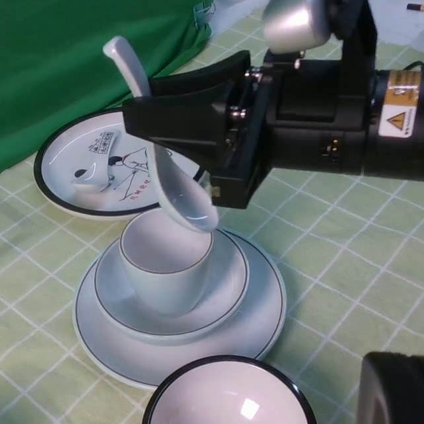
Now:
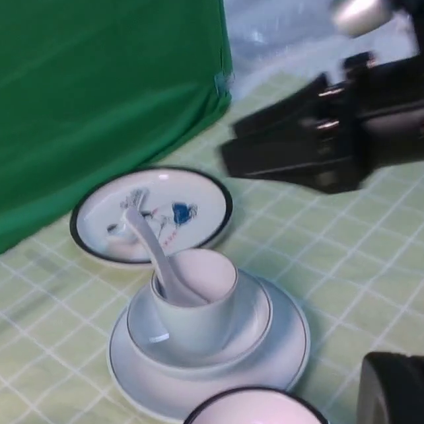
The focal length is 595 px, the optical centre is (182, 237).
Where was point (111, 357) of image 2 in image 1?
[77, 316]
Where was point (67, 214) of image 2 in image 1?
[32, 156]
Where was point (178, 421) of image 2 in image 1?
[148, 386]
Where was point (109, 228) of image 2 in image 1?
[77, 173]
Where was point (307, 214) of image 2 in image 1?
hidden
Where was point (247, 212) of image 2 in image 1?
hidden
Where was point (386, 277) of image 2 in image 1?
[367, 236]
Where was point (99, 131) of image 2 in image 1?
[67, 64]
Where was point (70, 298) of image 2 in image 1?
[35, 248]
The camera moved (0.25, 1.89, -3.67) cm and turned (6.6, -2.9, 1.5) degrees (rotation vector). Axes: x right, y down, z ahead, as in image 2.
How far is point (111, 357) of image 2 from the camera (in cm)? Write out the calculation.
Same point in image 1: (77, 316)
Lens distortion: small
Without the rotation = (77, 316) rotated by (-6.6, 2.9, -1.5) degrees = (109, 389)
Disparity in y = 389 - 357 = 32 px
Pixels from centre = 389 - 237 = 152 px
Depth = (focal length * move down - pixels from centre * move ahead) / disparity = (595 * 1.89 - 152 * (-3.67)) / 32 = (1124.55 - (-557.84)) / 32 = 1682.39 / 32 = 52.6 cm
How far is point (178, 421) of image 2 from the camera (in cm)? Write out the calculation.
Same point in image 1: (148, 386)
Lens distortion: small
Without the rotation = (148, 386) rotated by (-6.6, 2.9, -1.5) degrees = (182, 462)
Disparity in y = 462 - 421 = 41 px
Pixels from centre = 462 - 237 = 225 px
Depth = (focal length * move down - pixels from centre * move ahead) / disparity = (595 * 1.89 - 225 * (-3.67)) / 41 = (1124.55 - (-825.75)) / 41 = 1950.3 / 41 = 47.6 cm
